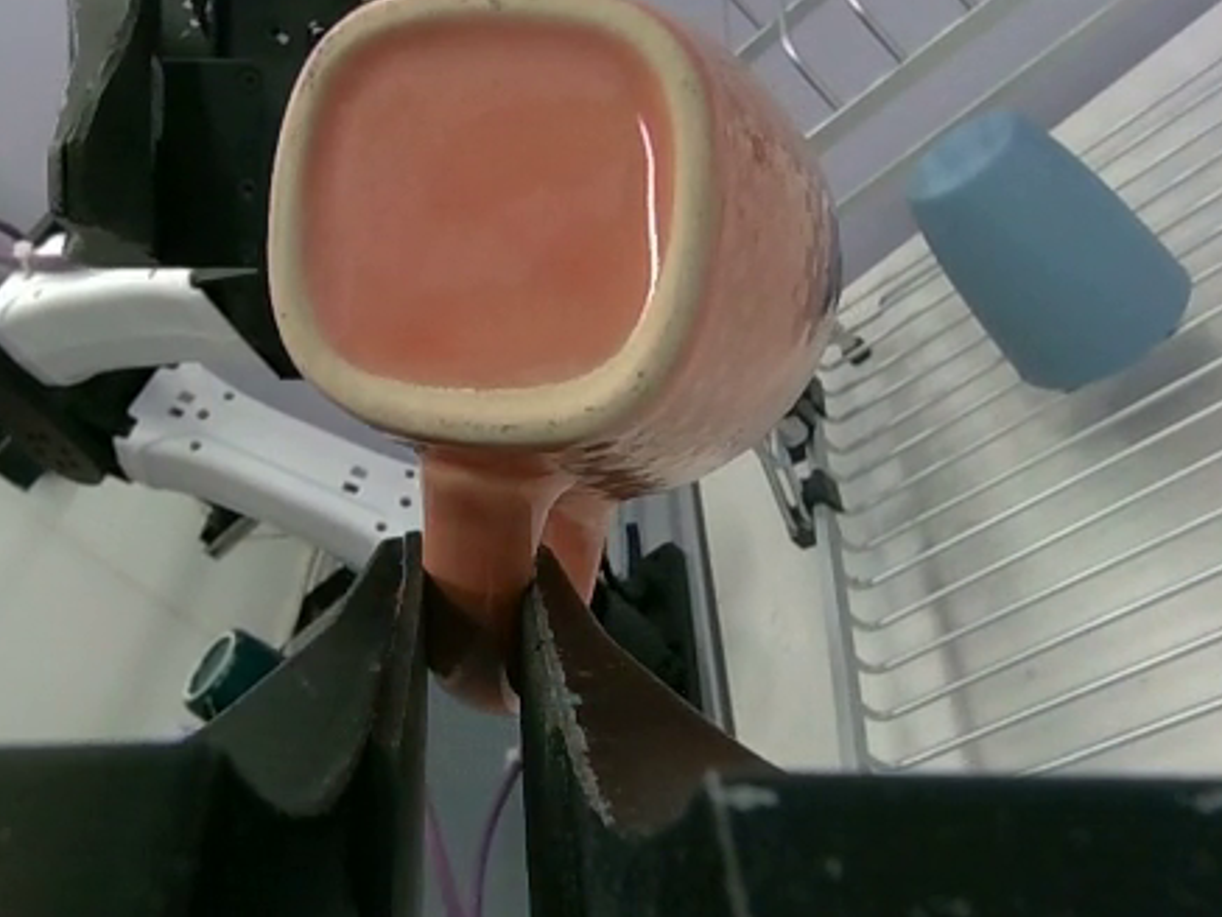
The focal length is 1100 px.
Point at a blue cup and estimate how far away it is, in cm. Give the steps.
Location: (1047, 250)
Opposite edges: (955, 126), (1133, 363)
Apparent size = sqrt((1133 - 955)**2 + (363 - 126)**2) = 296 px
Physical size ~ 12.2 cm
Depth = focal length * physical size / apparent size = 1100 * 12.2 / 296 = 45.3 cm
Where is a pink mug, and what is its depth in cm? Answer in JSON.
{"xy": [529, 216], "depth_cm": 10.0}
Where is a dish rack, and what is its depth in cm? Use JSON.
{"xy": [1131, 549], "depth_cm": 45.0}
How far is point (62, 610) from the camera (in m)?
2.79
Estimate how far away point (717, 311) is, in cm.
10.1
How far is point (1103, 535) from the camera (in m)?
0.47
